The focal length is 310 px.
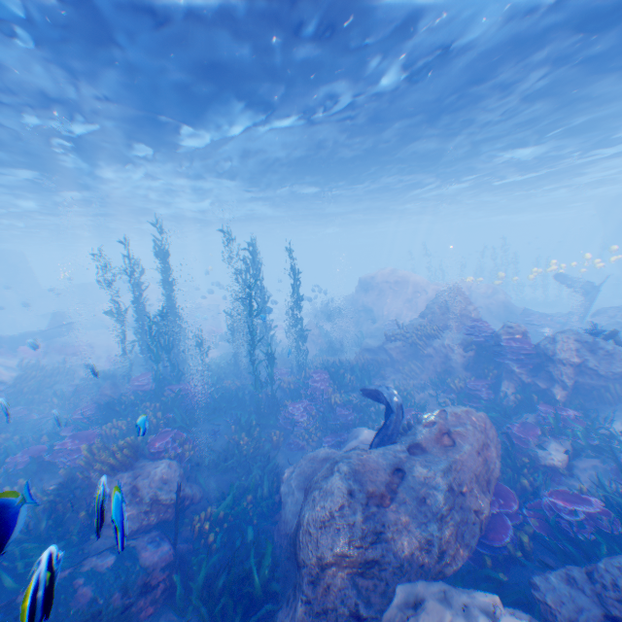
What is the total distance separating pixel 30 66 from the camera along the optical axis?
9.28 m

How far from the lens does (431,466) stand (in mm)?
6746

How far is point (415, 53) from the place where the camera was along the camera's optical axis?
32.9ft

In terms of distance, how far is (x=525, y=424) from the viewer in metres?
9.62

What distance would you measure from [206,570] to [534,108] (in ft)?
68.4

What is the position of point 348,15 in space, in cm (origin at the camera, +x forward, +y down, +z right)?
(828, -788, 100)

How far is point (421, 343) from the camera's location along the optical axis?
14500 mm

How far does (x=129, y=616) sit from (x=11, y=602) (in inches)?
71.5

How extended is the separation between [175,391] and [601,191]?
50.8m

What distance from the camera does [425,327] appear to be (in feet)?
47.8

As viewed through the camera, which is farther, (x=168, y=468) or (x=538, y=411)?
(x=538, y=411)

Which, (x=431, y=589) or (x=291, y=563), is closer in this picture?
(x=431, y=589)

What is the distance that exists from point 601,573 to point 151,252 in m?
78.9

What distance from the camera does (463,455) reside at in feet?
23.4

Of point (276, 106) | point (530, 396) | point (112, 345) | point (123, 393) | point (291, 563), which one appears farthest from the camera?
point (112, 345)

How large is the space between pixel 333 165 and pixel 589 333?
1631 centimetres

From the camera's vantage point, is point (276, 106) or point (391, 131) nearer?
point (276, 106)

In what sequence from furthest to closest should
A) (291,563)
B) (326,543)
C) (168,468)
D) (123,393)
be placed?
(123,393)
(168,468)
(291,563)
(326,543)

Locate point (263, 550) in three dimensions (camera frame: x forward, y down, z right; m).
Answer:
(6.52, 5.02, -0.99)

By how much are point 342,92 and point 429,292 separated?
1538cm

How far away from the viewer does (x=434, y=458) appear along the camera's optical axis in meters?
6.95

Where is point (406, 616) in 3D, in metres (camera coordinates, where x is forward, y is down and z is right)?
(3.86, 3.79, 1.19)

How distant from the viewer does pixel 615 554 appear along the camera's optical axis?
5020 mm
